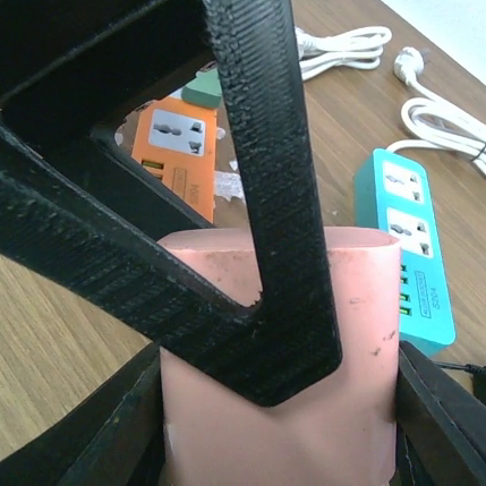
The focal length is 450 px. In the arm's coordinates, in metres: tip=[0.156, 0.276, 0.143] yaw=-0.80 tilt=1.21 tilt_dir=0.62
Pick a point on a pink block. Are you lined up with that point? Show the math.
Pink block: pixel (330, 435)
Where the gripper would land if lowered vertically: (280, 368)
Error right in the picture ~ 0.002 m
Error up in the picture ~ -0.018 m
Picture right, in the arm's axes = (cos(yaw), sin(yaw)) = (cos(-0.80), sin(-0.80)) = (0.697, -0.717)
Picture up, in the arm's axes = (-sin(yaw), cos(yaw)) = (0.717, 0.697)
Move = error right * picture right + error up * picture up = 0.002 * (0.697, -0.717) + (-0.018) * (0.717, 0.697) = (-0.012, -0.014) m
Goal = tip + move = (0.156, 0.276) + (-0.012, -0.014) = (0.144, 0.262) m
Distance to move = sqrt((-0.012)**2 + (-0.014)**2) = 0.018 m
Lined up (within 0.02 m)? 0.018 < 0.02, so yes
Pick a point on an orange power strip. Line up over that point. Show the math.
Orange power strip: pixel (175, 146)
Where the gripper would land if lowered vertically: (280, 368)
Error right in the picture ~ -0.029 m
Error up in the picture ~ 0.169 m
Picture right, in the arm's axes = (cos(yaw), sin(yaw)) = (cos(-0.80), sin(-0.80)) = (0.697, -0.717)
Picture up, in the arm's axes = (-sin(yaw), cos(yaw)) = (0.717, 0.697)
Move = error right * picture right + error up * picture up = -0.029 * (0.697, -0.717) + 0.169 * (0.717, 0.697) = (0.101, 0.139) m
Goal = tip + move = (0.156, 0.276) + (0.101, 0.139) = (0.257, 0.415) m
Distance to move = sqrt(0.101**2 + 0.139**2) = 0.172 m
Lined up already (within 0.02 m)? 0.172 >= 0.02, so no
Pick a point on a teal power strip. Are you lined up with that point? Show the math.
Teal power strip: pixel (393, 199)
Where the gripper would land if lowered vertically: (280, 368)
Error right in the picture ~ 0.128 m
Error up in the picture ~ 0.179 m
Picture right, in the arm's axes = (cos(yaw), sin(yaw)) = (cos(-0.80), sin(-0.80)) = (0.697, -0.717)
Picture up, in the arm's axes = (-sin(yaw), cos(yaw)) = (0.717, 0.697)
Move = error right * picture right + error up * picture up = 0.128 * (0.697, -0.717) + 0.179 * (0.717, 0.697) = (0.218, 0.033) m
Goal = tip + move = (0.156, 0.276) + (0.218, 0.033) = (0.374, 0.309) m
Distance to move = sqrt(0.218**2 + 0.033**2) = 0.220 m
Lined up (within 0.02 m)? 0.220 >= 0.02, so no
